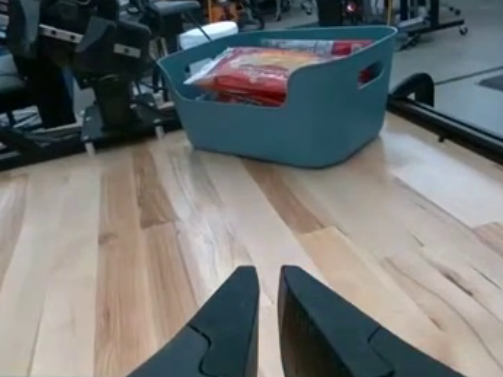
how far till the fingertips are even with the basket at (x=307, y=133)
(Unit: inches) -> 16.3 inches
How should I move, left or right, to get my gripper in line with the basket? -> right
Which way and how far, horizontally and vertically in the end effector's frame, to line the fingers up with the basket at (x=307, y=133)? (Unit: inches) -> 3.1 inches right / 1.9 inches down
